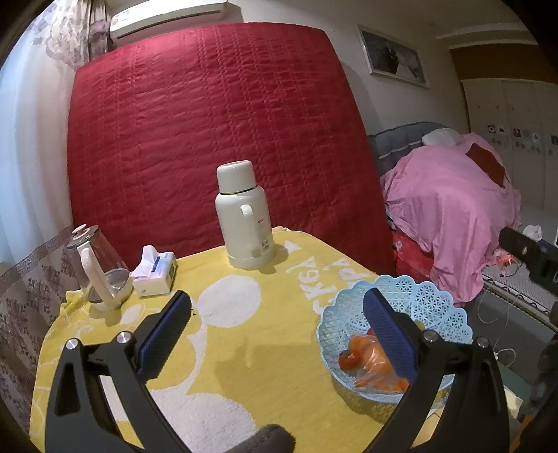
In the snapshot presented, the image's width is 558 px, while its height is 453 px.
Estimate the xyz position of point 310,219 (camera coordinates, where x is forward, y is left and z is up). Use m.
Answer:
(1.091, -0.172, 0.057)

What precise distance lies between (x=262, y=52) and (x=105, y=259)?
4.266 ft

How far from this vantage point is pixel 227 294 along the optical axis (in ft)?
1.400

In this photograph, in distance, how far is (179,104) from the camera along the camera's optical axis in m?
0.874

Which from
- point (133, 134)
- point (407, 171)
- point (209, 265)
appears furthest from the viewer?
point (407, 171)

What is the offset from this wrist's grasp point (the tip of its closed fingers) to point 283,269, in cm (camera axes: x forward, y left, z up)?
(35.1, -1.5, -5.5)

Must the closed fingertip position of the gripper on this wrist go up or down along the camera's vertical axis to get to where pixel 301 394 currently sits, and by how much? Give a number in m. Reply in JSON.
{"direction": "down", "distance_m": 0.173}

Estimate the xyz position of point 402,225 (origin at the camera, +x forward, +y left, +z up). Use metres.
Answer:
(1.183, -0.791, 0.028)

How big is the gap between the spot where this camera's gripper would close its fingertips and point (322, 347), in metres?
0.153

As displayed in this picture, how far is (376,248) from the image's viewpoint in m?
1.213

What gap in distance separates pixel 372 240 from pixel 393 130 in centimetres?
99.4

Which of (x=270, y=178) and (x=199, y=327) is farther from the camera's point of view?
(x=270, y=178)

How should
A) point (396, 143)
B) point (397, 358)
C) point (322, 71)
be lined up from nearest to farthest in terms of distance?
point (397, 358), point (322, 71), point (396, 143)

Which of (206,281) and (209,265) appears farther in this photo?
(209,265)

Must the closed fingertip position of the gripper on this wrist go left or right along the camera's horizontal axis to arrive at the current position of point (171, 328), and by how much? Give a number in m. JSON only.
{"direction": "left", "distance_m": 0.049}

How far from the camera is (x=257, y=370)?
255 millimetres

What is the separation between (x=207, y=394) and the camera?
0.720 ft

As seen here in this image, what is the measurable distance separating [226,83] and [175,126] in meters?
0.358

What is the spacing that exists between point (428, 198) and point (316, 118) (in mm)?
771

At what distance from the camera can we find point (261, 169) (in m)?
1.024

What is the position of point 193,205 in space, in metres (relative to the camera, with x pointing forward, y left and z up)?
(0.946, 0.389, 0.114)

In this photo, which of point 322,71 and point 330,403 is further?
point 322,71

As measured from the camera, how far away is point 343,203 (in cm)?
113.5

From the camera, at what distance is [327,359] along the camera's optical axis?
21.0 cm

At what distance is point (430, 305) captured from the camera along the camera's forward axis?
26.0 centimetres

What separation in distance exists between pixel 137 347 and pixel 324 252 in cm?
50.5

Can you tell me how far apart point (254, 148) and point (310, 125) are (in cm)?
34.5
